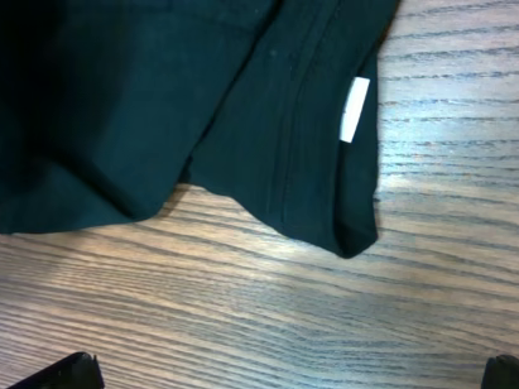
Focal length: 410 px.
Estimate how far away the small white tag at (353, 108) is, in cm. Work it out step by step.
Real span ~ 2.8 cm
Opposite edges: (344, 140), (362, 78)
Span in the image = sqrt((362 - 344)**2 + (140 - 78)**2) = 65 px
Distance = focal length * real span / span in the image = 410 * 2.8 / 65 = 17.7 cm
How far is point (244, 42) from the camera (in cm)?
18.7
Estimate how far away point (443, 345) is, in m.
0.18
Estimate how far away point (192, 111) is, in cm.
19.7
